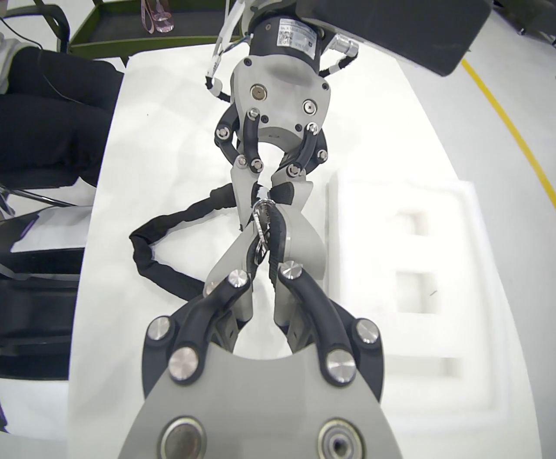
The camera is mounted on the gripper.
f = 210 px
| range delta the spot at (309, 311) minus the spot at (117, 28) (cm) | -69.1 |
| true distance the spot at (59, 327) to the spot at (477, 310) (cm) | 87.1 |
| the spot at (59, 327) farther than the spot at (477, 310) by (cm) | 28.3 |
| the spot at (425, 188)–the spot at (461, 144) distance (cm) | 135.2 |
